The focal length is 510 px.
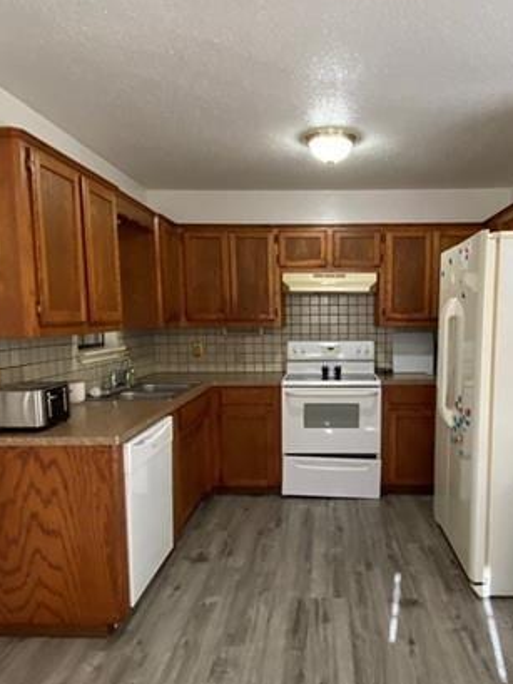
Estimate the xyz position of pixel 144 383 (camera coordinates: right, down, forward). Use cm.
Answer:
(-84, 35, 407)

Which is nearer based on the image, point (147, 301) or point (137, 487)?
point (137, 487)

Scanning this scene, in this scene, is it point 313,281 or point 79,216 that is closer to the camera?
point 79,216

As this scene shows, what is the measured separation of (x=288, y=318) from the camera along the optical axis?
4.52 m

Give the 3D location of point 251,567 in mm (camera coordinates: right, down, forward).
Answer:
(-13, 1307, 2848)

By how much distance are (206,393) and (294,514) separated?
1117mm

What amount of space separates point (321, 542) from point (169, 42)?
274cm

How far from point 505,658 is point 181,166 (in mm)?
3571

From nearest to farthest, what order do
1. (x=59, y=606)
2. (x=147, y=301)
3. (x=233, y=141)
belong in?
(x=59, y=606), (x=233, y=141), (x=147, y=301)

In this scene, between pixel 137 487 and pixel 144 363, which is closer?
pixel 137 487

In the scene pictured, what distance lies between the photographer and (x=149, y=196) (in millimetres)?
4621

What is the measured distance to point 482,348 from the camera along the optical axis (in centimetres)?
235

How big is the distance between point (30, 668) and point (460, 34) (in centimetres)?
307

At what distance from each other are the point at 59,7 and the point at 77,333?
1320 mm

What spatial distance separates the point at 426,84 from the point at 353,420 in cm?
231

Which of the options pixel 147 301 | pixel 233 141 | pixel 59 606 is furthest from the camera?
pixel 147 301

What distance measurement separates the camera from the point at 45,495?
2.31 m

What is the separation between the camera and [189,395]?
3.46m

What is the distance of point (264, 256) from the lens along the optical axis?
424cm

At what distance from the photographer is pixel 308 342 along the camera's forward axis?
4.48m

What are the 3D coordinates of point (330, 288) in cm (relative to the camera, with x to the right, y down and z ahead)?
(64, -42, 417)

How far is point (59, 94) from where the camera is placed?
2722 millimetres

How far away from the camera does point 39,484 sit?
2.31 metres
